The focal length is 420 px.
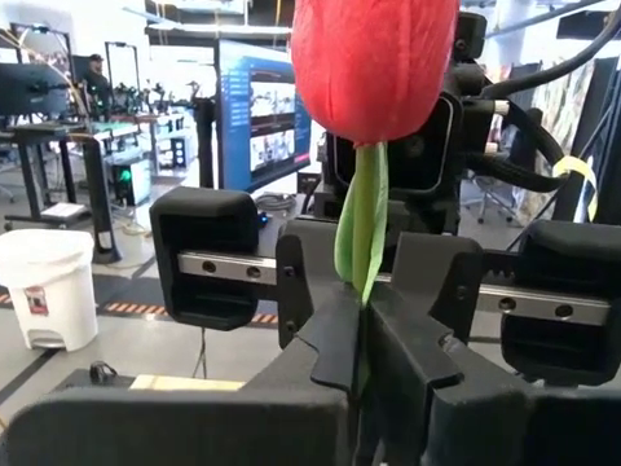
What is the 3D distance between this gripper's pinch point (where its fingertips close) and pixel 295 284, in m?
0.049

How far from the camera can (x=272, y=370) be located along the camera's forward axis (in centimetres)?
6.4

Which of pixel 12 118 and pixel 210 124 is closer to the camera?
pixel 210 124

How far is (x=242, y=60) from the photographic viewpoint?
110.9 cm

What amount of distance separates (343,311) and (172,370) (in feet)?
7.258

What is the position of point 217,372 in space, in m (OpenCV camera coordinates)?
(-0.454, 0.684, 2.065)

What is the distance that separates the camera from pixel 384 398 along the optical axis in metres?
0.087

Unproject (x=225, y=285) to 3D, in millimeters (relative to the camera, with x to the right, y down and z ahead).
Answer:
(-38, 23, 188)

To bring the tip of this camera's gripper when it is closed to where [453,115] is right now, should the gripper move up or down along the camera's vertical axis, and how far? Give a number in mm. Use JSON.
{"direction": "up", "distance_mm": 63}

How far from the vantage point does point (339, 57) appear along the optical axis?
8.0 centimetres

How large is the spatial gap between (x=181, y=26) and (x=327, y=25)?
18.497 ft

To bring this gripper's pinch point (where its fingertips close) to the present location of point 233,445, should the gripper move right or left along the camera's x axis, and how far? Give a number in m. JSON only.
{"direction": "left", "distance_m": 0.020}

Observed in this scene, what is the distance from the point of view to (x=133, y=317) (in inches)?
99.41

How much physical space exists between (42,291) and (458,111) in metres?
2.388

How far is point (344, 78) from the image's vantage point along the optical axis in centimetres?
8.1

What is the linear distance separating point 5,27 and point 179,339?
408.6cm

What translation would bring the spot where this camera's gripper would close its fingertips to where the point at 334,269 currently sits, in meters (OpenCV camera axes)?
(-0.005, -0.007, 0.038)

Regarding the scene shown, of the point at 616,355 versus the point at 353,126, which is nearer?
the point at 353,126

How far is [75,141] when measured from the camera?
10.232 ft

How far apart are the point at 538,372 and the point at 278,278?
109 millimetres

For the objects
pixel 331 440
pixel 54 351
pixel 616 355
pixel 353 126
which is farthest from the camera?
pixel 54 351

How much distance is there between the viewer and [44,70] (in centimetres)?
350.2

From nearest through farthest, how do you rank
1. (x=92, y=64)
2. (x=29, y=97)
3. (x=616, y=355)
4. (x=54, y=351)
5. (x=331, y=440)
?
(x=331, y=440)
(x=616, y=355)
(x=54, y=351)
(x=29, y=97)
(x=92, y=64)

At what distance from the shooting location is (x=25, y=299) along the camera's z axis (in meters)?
2.112

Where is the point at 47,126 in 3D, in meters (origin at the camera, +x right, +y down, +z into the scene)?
(-2.114, -0.857, 3.411)

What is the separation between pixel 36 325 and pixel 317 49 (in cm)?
258.3

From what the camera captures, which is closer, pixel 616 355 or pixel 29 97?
pixel 616 355
